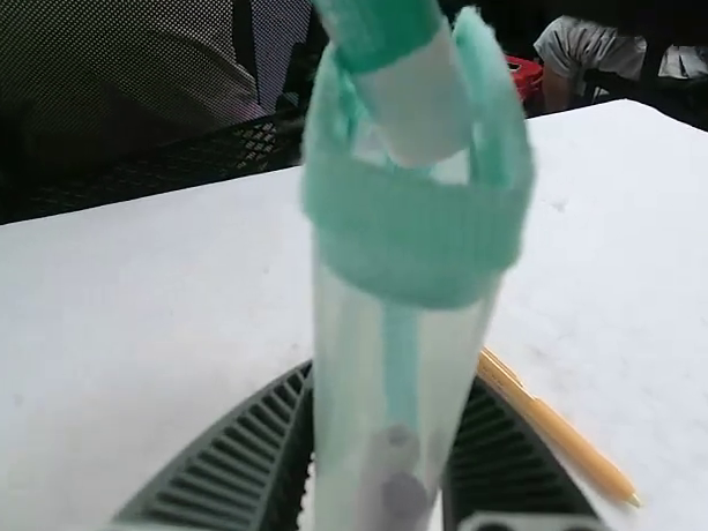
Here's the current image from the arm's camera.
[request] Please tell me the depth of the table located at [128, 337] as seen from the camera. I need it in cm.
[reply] 32.4 centimetres
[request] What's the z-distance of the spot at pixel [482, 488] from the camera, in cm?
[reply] 8.8 centimetres
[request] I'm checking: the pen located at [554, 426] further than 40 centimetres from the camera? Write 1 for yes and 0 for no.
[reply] 0
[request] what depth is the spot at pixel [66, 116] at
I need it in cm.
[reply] 62.7 centimetres
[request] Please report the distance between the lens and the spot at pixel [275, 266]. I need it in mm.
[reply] 383 millimetres
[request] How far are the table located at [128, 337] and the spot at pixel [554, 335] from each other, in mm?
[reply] 268 millimetres
